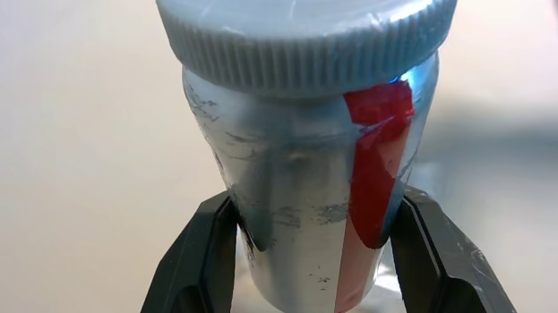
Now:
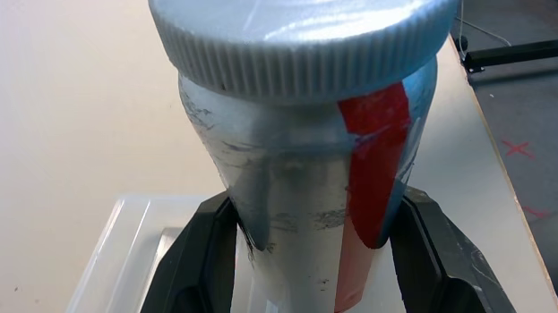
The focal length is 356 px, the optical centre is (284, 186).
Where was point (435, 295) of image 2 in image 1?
on the gripper
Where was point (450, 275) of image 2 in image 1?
on the gripper
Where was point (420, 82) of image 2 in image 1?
on the gripper
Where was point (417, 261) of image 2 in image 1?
on the gripper
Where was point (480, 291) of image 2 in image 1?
on the gripper
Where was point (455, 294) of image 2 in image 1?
on the gripper
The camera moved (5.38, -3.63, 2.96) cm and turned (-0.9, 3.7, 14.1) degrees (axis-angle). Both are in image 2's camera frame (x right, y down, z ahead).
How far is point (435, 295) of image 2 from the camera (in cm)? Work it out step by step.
In image 1: it moves with the camera, so can't triangulate
Depth by eye ≈ 8.7 cm
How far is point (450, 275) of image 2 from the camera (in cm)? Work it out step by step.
In image 1: it moves with the camera, so can't triangulate
Depth by eye ≈ 8.3 cm
